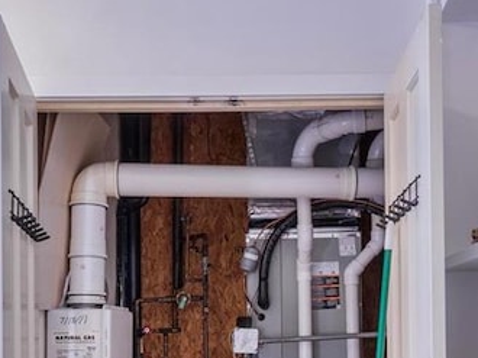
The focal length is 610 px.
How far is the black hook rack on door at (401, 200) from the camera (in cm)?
166.3
